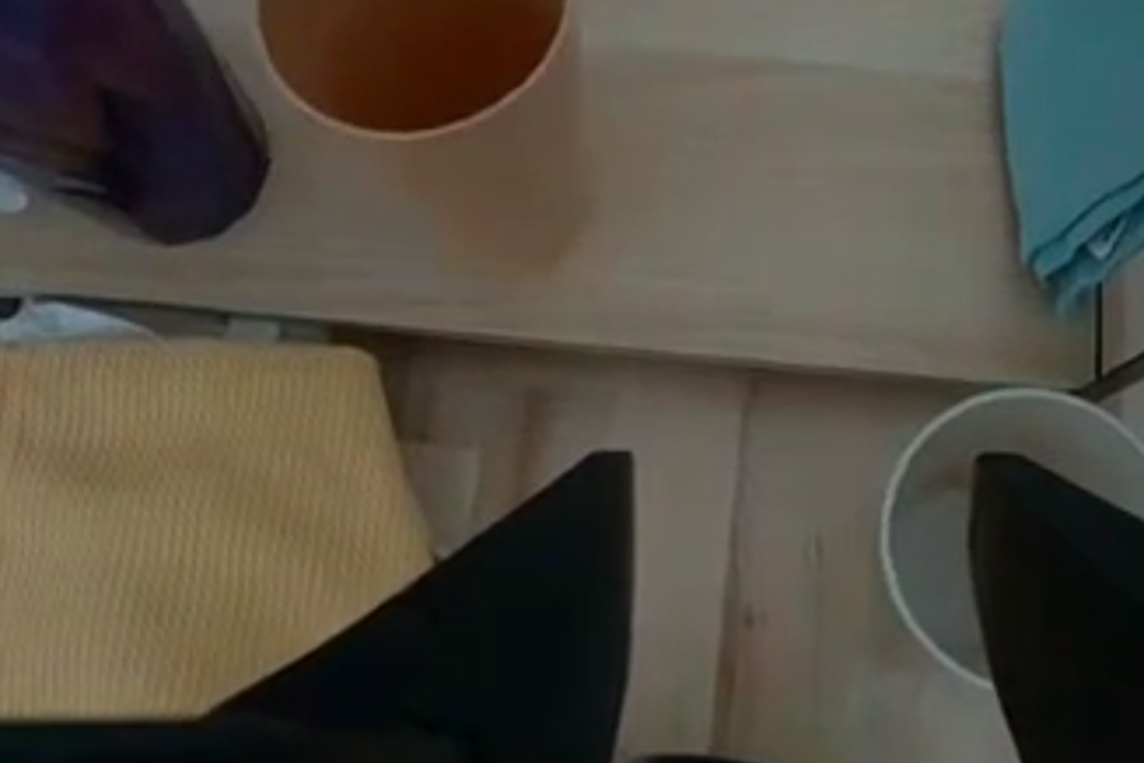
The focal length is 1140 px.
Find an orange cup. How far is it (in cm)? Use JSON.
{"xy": [421, 50], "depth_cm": 32.1}
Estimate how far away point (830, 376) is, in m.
0.421
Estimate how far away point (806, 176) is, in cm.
39.6
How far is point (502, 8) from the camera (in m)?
0.315
